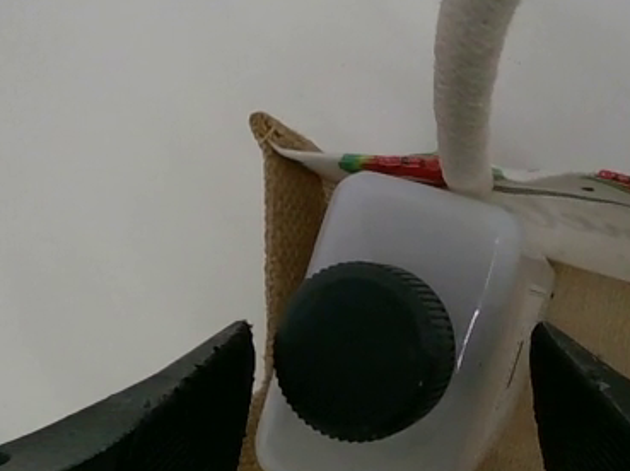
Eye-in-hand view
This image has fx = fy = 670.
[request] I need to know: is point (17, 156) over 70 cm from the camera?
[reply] no
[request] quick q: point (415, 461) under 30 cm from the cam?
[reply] yes
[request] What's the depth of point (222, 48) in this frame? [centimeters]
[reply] 37.0 cm
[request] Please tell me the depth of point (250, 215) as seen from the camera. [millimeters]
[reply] 349 mm
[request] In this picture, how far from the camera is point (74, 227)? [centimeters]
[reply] 39.2 cm
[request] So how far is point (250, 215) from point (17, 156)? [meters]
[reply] 0.158 m
